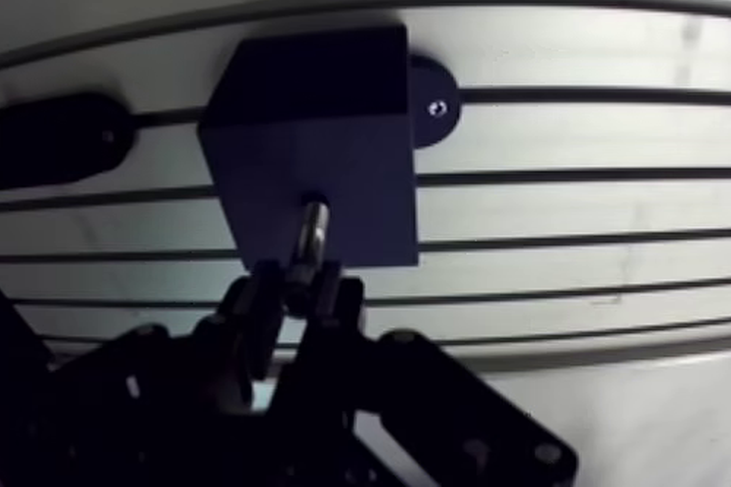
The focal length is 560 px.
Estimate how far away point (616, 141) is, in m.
0.269
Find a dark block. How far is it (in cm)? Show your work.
Position in the image: (306, 129)
Endpoints: (206, 156), (412, 145)
Size in the image = √((412 - 206)² + (156 - 145)²) = 206 px
True size ≈ 7.3 cm
Distance from the camera = focal length × true size / size in the image = 560 × 7.3 / 206 = 19.8 cm
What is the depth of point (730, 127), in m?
0.259
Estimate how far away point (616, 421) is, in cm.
47.3
